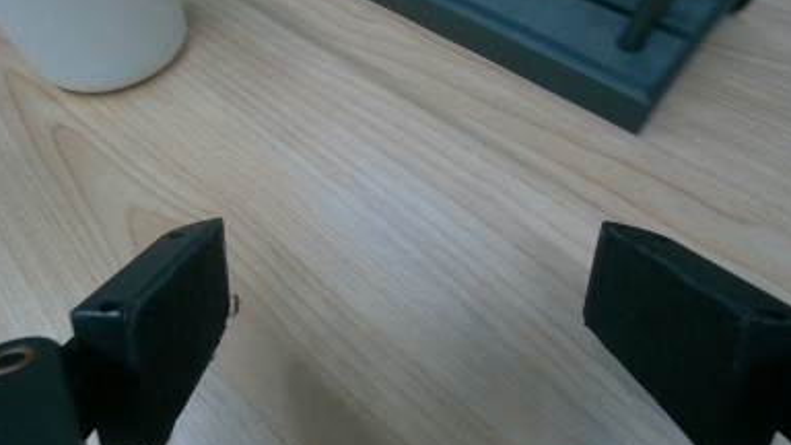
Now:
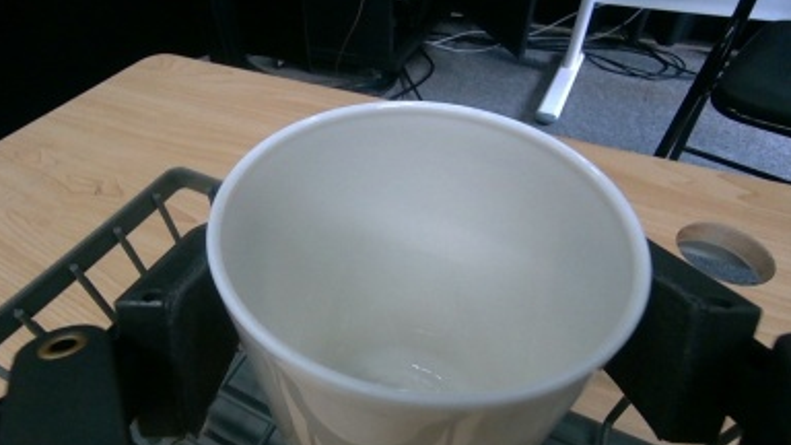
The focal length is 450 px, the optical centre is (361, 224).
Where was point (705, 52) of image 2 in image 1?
out of view
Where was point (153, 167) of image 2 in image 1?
out of view
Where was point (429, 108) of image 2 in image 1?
out of view
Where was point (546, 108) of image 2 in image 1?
out of view
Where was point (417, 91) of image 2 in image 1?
out of view
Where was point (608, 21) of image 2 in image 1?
out of view
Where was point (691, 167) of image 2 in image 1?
out of view
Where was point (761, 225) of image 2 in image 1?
out of view
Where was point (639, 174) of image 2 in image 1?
out of view
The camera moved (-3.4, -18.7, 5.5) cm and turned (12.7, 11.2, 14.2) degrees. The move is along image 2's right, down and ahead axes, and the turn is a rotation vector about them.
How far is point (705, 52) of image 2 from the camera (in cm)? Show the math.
In image 1: out of view, so can't triangulate
Estimated depth ≈ 160.0 cm
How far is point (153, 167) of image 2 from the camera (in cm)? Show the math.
In image 1: out of view, so can't triangulate
Estimated depth ≈ 35.5 cm
